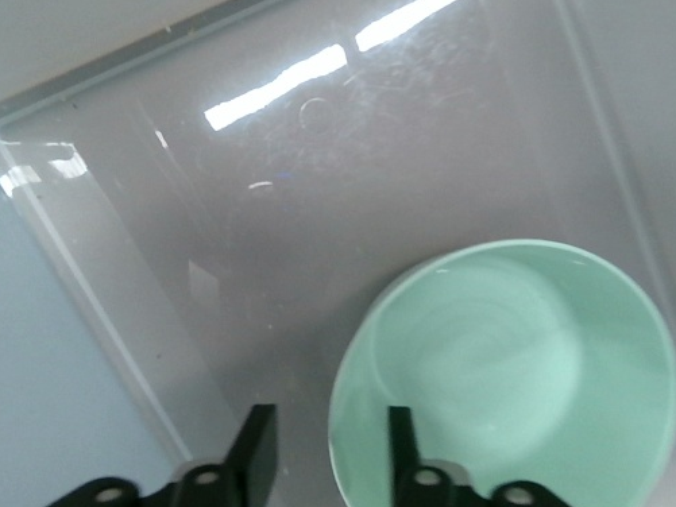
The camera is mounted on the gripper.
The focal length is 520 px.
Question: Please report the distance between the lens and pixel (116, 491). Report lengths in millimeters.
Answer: 113

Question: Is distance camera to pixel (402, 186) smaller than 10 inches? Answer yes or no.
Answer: Yes.

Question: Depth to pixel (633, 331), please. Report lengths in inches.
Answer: 7.5

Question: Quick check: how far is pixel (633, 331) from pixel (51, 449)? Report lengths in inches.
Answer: 9.1

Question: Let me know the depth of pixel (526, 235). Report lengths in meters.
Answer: 0.213

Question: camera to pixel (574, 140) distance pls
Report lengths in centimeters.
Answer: 20.6

